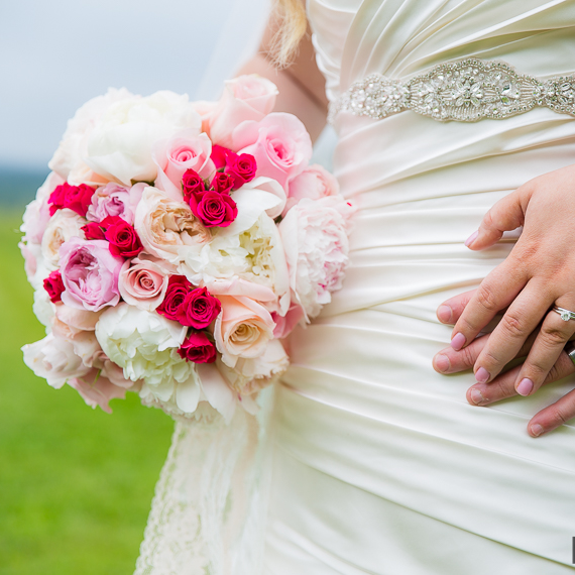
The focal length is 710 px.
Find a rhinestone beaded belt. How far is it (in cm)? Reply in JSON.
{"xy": [495, 93], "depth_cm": 51.0}
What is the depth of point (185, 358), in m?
0.486
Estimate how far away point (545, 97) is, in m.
0.503
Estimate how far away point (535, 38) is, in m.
0.506
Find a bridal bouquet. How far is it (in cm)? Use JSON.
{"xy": [181, 248], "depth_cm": 47.0}
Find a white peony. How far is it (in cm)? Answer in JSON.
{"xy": [316, 250], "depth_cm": 50.2}
